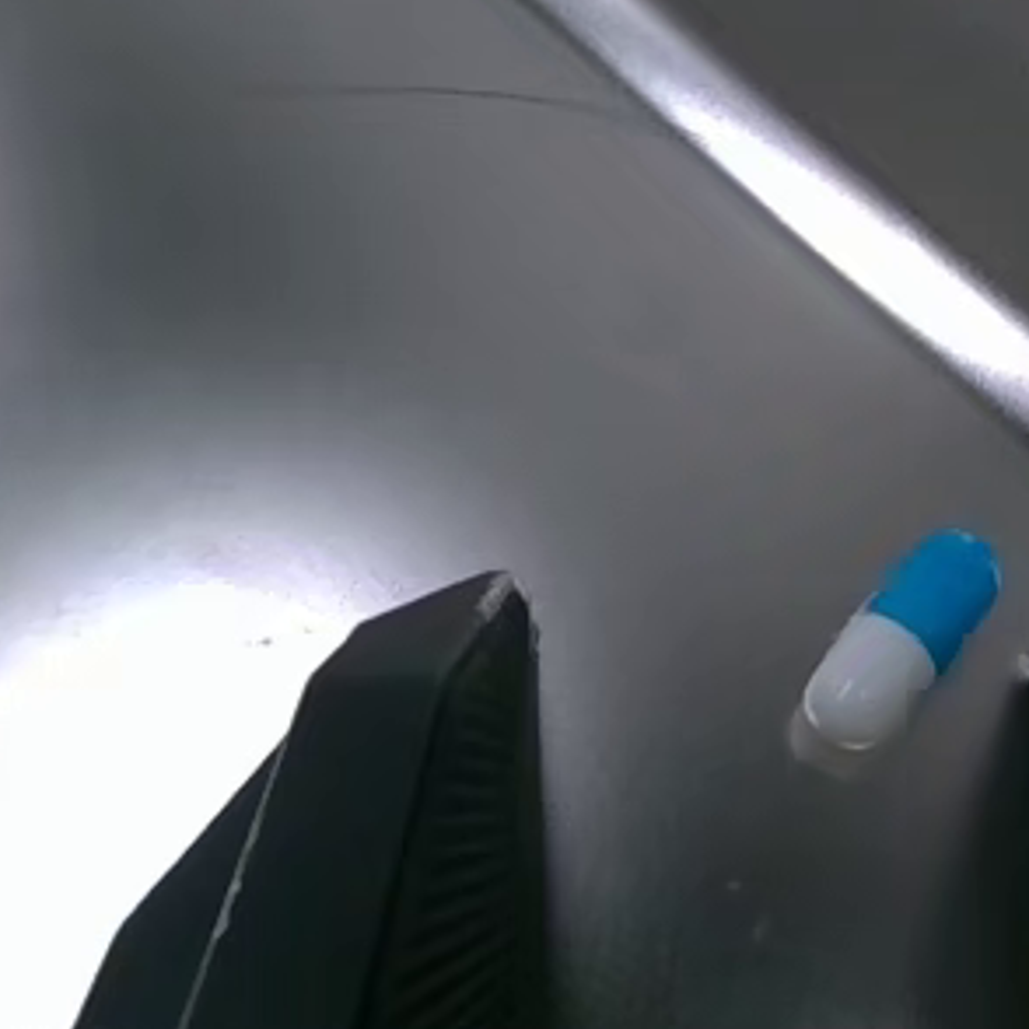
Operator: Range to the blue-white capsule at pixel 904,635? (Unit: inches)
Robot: 4.0
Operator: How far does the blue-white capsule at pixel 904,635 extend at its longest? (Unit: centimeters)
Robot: 2.1
